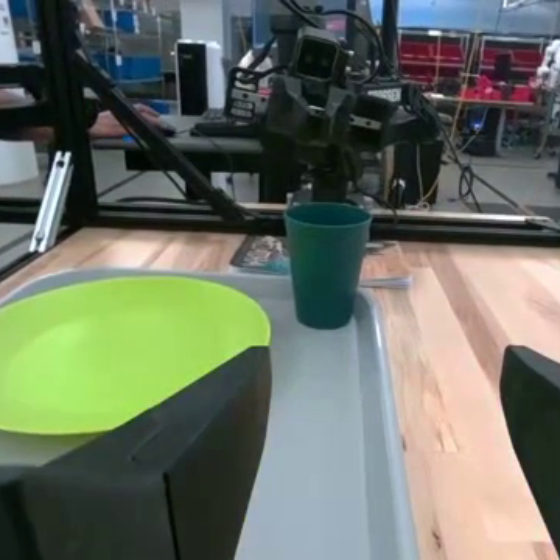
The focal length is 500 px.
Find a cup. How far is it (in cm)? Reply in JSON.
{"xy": [339, 246], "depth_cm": 44.3}
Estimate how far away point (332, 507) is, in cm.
29.2
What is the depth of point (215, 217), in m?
0.761
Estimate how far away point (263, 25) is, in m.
0.653
